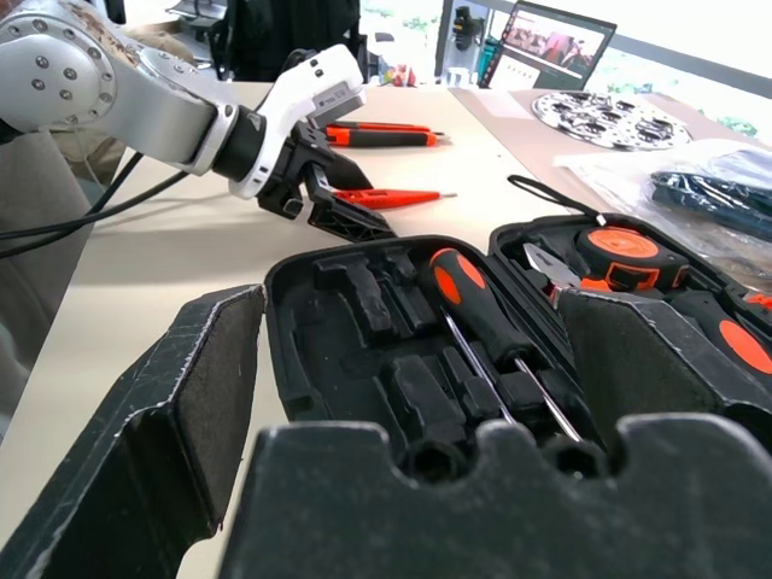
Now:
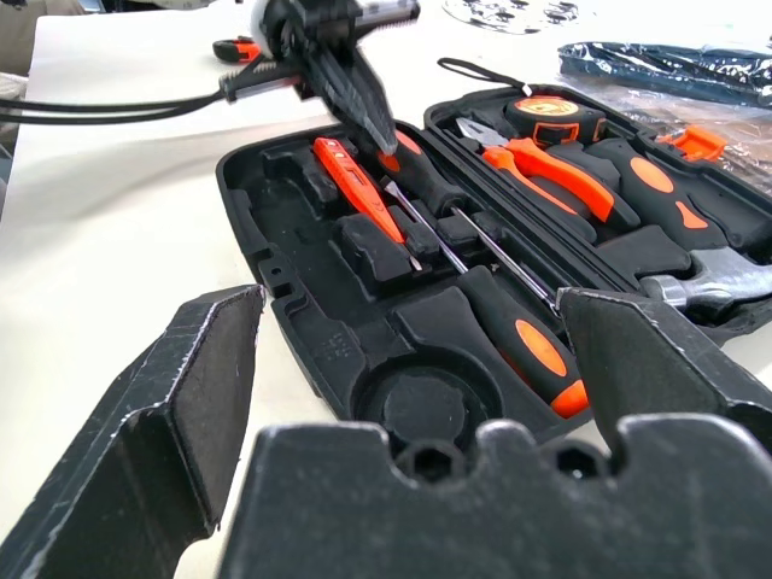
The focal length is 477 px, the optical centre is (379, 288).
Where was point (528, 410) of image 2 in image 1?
out of view
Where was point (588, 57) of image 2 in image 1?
[686, 189]
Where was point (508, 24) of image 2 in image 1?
[597, 136]
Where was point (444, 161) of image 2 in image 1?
[509, 298]
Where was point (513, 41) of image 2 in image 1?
[600, 156]
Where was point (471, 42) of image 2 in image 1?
[555, 152]
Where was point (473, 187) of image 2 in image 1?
[540, 336]
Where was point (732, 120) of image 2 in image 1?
out of view
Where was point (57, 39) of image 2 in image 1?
hidden
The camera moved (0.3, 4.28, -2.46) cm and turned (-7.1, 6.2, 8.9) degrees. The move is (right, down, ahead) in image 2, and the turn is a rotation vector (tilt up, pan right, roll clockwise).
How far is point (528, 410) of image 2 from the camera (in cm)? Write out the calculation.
Same point in image 1: out of view, so can't triangulate
Depth ≈ 17.9 cm
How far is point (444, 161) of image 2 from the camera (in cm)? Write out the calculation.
Same point in image 1: (509, 298)
Lens distortion: small
With the camera's turn undone = (509, 298) rotated by (7.1, -6.2, -8.9) degrees = (451, 223)
Disparity in y = 223 - 161 = 62 px
Pixels from centre = 223 - 288 = -65 px
Depth = (focal length × move down - pixels from centre × move ahead) / disparity = (477 × 4.28 - (-65) × (-2.46)) / 62 = (2041.56 - 159.9) / 62 = 1881.66 / 62 = 30.3 cm
